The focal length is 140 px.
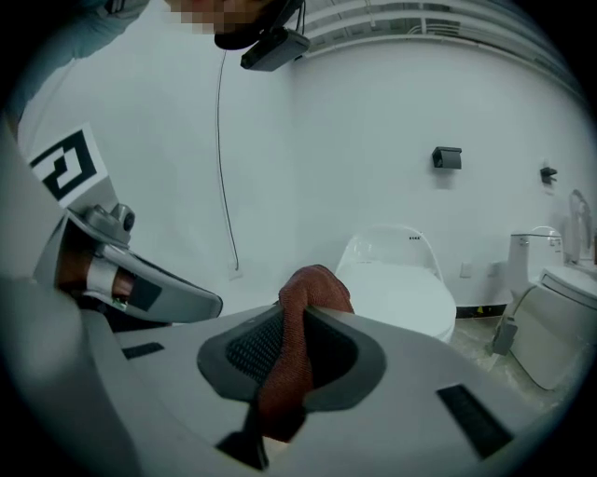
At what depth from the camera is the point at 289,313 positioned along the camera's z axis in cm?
9.9

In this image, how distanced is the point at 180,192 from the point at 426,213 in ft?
4.215

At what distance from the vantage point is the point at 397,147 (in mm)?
724

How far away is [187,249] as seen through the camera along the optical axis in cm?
47.5

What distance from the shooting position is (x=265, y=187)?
0.822 meters

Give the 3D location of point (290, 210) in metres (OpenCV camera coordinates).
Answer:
(-0.056, -0.212, 1.063)

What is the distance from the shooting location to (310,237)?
1.141 meters

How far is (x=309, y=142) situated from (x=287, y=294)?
127.0 cm

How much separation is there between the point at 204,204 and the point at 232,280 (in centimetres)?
38.9

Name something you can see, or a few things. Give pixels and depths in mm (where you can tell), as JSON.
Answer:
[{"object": "toilet", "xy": [400, 289]}, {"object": "white wall", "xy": [374, 111]}, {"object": "rust-red cloth", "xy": [300, 302], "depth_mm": 104}]

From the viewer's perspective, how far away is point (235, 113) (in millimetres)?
550

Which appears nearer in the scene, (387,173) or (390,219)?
(390,219)

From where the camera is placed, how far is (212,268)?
1.858ft

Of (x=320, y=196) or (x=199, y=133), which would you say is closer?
(x=199, y=133)

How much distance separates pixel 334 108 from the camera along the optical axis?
0.888 metres

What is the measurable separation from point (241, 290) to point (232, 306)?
0.308ft

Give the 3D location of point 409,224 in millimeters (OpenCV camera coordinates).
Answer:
(510, -58, 546)

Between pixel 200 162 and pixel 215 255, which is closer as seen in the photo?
pixel 200 162
